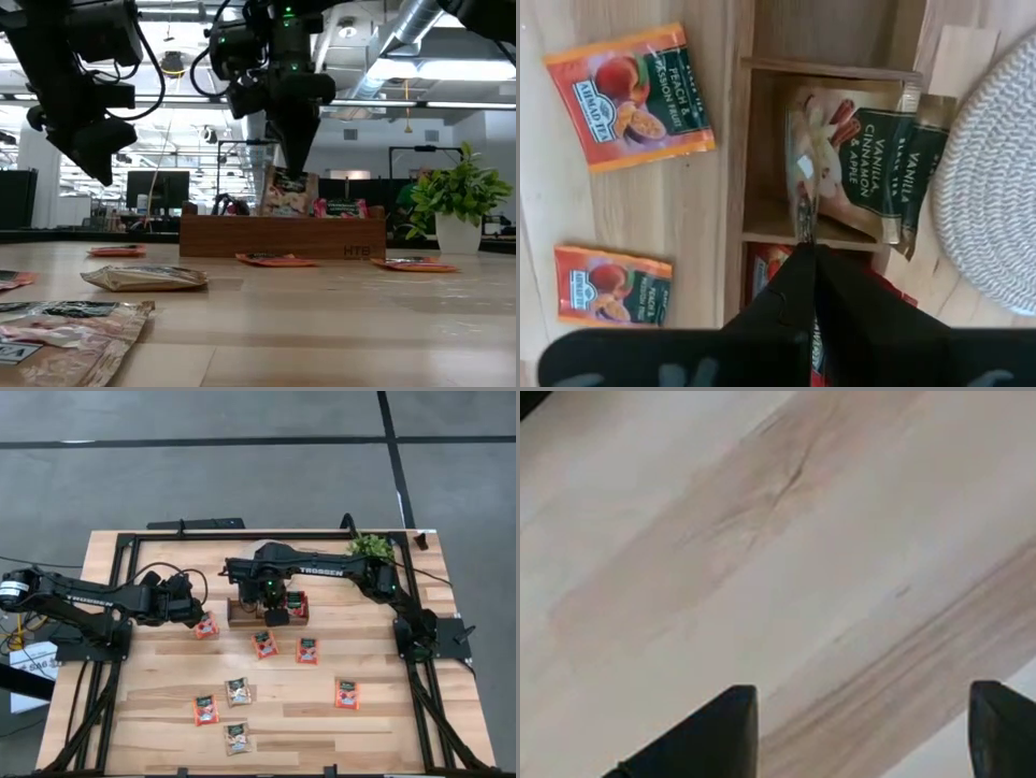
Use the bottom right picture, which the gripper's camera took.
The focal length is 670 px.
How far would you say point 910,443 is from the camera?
226mm

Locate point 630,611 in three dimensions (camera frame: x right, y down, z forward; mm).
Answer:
(-54, 10, 252)

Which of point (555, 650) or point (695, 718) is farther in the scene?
point (555, 650)

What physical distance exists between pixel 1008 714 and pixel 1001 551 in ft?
0.40

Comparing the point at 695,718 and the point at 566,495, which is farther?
the point at 566,495

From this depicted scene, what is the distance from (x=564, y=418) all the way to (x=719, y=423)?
0.261ft

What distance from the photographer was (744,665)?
22.6 centimetres

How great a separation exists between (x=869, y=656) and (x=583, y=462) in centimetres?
15.2

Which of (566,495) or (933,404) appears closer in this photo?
(933,404)

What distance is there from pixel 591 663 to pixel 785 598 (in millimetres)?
80

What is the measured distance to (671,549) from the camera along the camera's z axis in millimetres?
253

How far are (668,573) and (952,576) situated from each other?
10.4 cm

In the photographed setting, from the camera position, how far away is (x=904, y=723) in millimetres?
198

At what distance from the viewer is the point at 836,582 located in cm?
22.2

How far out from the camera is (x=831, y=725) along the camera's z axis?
8.16 inches

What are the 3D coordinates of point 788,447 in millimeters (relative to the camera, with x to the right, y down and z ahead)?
(4, -50, 246)

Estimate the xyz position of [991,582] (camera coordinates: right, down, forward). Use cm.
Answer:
(6.5, -0.1, 20.0)

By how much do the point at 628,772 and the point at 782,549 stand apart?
0.16 meters

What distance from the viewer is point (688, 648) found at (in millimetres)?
237

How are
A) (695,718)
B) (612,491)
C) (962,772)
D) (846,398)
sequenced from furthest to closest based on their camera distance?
(612,491), (846,398), (962,772), (695,718)

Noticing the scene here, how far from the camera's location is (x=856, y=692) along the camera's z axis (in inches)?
8.15

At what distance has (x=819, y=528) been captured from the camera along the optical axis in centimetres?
23.0

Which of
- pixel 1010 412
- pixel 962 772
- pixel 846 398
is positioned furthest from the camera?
pixel 846 398
